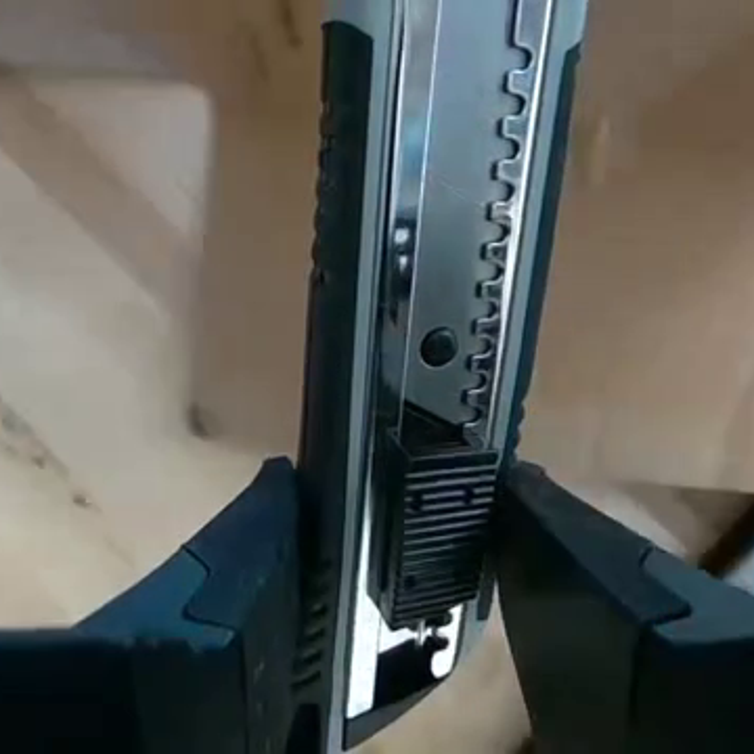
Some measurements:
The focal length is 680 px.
[request] Estimate the distance between the camera and the utility knife located at (432, 315). I need it in inches. Round it. Digits only.
[reply] 3
